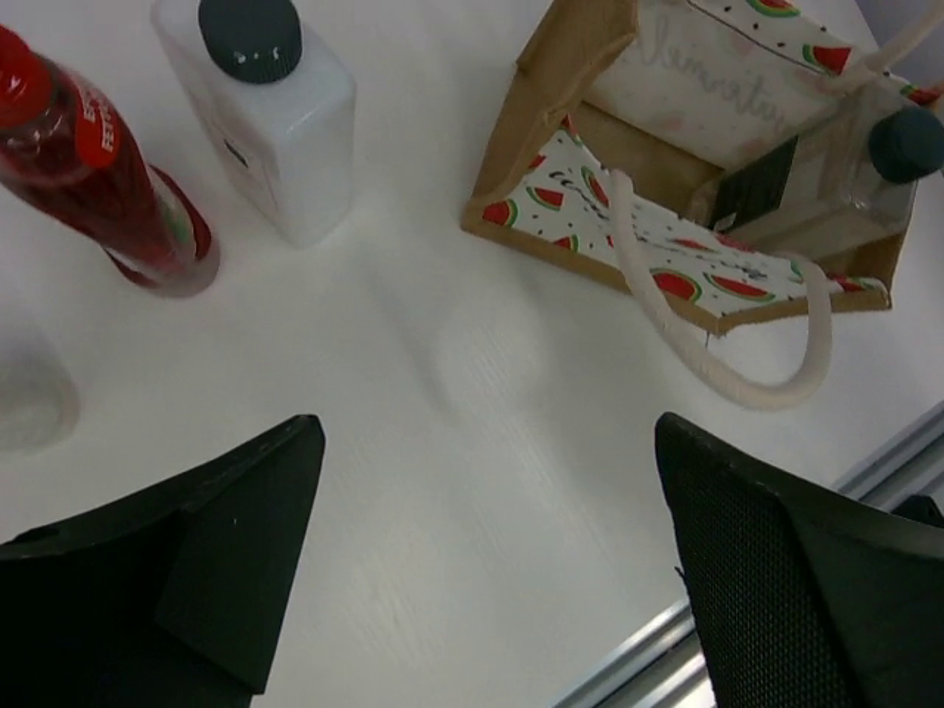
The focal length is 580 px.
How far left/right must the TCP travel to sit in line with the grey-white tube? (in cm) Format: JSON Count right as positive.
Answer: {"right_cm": -26.5}
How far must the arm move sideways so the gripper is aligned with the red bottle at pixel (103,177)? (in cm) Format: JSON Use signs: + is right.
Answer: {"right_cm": -14.3}
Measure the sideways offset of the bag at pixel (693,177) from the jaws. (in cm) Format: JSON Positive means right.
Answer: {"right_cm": 16.4}
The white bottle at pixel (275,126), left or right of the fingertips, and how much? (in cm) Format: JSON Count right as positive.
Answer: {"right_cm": -8.2}
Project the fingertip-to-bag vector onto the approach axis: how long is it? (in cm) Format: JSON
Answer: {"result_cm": 31.6}
